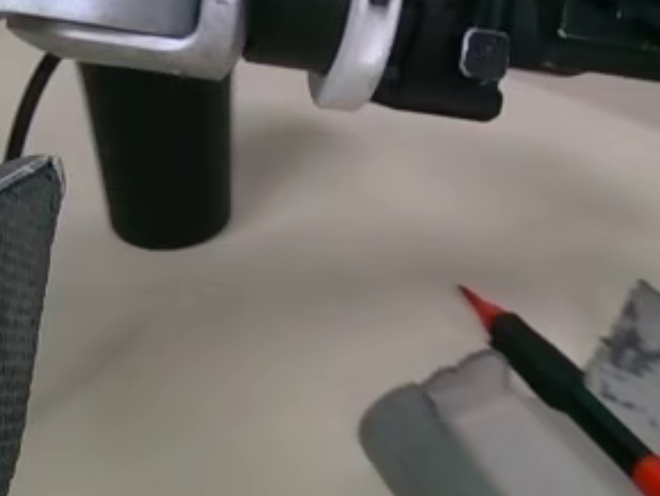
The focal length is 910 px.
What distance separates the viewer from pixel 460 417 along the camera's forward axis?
1.029 ft

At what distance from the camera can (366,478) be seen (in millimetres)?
296

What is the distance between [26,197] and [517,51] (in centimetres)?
17.5

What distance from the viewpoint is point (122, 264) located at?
405 millimetres

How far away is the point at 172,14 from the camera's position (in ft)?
0.72

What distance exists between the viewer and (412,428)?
0.920 ft

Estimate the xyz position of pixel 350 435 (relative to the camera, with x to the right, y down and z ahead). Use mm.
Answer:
(6, 61, 312)

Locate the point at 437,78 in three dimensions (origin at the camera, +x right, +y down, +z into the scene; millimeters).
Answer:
(29, -46, 245)

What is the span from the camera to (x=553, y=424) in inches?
12.36

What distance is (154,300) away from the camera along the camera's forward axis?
379 mm

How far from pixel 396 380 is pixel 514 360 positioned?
0.04m

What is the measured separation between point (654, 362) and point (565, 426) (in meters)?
0.04

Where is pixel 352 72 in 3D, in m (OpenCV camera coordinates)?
(0.006, -0.046, 0.232)

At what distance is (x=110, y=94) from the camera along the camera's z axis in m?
0.37

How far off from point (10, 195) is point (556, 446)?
0.25 m

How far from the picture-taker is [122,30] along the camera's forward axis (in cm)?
22.1

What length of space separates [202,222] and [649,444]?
20.8 cm
